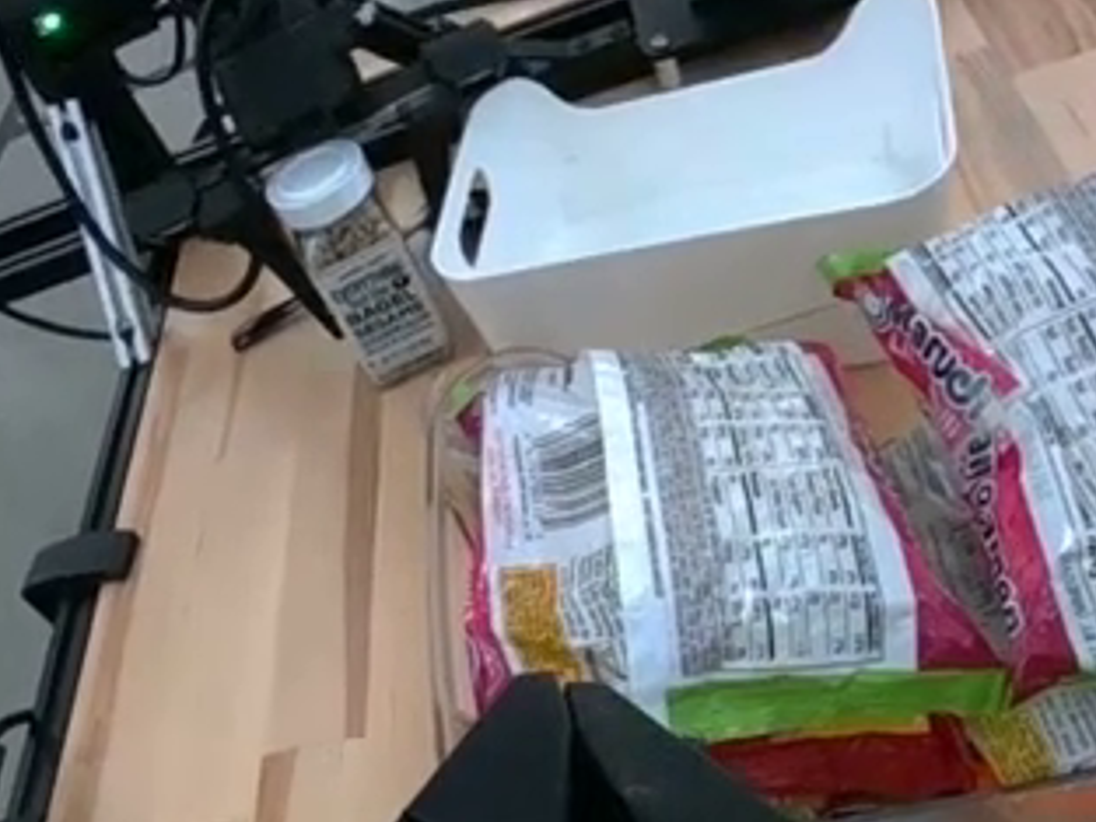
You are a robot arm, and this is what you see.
Width across the seasoning jar, please. 1.7 inches
Estimate the physical length of the seasoning jar from the picture. 4.3 inches
Using depth, how far is the seasoning jar near (355, 250) from the cap near (323, 180)? 1.2 inches
